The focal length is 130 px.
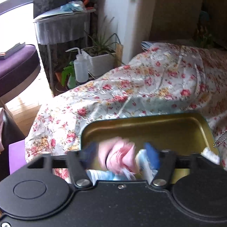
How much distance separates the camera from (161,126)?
11.64 inches

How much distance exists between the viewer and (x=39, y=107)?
2.963ft

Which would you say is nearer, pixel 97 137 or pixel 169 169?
pixel 169 169

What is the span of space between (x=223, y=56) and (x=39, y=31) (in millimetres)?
979

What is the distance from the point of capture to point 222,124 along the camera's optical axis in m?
0.289

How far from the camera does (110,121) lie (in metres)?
0.278

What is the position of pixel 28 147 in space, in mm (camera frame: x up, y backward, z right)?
(-95, -301, -240)

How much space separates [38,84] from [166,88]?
44.61 inches

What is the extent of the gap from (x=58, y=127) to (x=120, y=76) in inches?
9.63

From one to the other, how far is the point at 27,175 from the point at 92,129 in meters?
0.219

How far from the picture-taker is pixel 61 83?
0.765 meters

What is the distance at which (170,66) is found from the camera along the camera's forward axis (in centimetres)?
32.4

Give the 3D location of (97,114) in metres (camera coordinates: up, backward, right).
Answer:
(-0.003, -0.322, -0.039)

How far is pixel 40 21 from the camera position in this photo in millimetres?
451

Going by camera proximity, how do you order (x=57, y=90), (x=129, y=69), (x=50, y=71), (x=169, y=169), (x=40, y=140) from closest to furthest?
(x=169, y=169) → (x=40, y=140) → (x=129, y=69) → (x=50, y=71) → (x=57, y=90)

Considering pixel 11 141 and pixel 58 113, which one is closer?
pixel 58 113

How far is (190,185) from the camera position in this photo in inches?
1.98

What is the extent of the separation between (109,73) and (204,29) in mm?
704

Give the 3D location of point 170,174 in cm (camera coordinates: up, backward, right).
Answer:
(-3.5, -6.4, 3.2)

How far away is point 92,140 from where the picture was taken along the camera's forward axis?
274 mm

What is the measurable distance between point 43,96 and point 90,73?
597 mm

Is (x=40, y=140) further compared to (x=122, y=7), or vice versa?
(x=122, y=7)

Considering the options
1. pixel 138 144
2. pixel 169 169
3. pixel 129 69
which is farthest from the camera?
pixel 129 69
